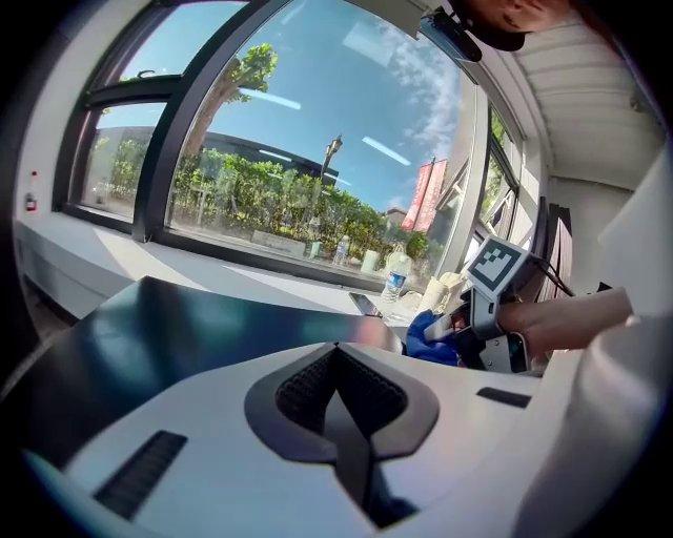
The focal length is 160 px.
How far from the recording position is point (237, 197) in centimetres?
58.9

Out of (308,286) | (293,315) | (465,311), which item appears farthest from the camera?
(308,286)

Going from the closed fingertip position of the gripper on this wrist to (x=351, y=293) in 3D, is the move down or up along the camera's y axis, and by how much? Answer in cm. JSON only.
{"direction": "down", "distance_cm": 5.8}

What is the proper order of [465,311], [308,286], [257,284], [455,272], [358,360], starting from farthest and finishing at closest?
1. [455,272]
2. [308,286]
3. [257,284]
4. [465,311]
5. [358,360]

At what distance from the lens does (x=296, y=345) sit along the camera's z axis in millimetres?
177

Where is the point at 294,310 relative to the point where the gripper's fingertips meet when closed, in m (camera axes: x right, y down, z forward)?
(-0.073, 0.016, 0.137)

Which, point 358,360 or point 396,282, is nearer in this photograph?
point 358,360

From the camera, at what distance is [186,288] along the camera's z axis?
0.182 metres

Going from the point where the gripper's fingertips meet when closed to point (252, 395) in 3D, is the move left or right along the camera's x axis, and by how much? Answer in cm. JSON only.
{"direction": "left", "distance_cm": 4.0}

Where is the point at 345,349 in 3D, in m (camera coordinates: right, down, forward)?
(0.007, 0.053, 0.096)

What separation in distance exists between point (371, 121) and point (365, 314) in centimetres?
95.9

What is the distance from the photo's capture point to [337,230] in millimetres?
799

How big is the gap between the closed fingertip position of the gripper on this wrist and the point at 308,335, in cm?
10.7

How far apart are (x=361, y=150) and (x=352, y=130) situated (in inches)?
4.41

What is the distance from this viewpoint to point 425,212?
96.8cm

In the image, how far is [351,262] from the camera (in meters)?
0.884

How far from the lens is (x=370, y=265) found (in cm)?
93.7

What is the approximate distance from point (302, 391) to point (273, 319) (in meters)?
0.152

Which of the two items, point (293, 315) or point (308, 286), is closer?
point (293, 315)

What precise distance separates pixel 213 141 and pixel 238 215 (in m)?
0.356

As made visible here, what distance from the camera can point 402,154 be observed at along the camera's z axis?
78.3 cm

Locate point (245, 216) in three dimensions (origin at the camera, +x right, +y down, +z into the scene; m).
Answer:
(-0.392, -0.222, 0.628)

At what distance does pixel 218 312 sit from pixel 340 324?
0.590ft

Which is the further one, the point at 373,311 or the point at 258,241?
the point at 258,241

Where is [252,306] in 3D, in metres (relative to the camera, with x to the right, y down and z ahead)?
(-0.120, 0.057, 0.214)

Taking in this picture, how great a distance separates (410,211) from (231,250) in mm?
995

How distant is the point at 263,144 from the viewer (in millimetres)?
551
